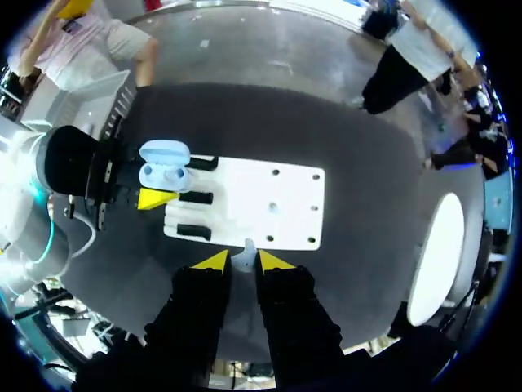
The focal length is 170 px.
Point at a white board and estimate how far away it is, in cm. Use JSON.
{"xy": [269, 203], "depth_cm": 30.6}
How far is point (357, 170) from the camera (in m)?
0.323
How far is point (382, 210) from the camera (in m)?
0.314
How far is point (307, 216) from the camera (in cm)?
30.5
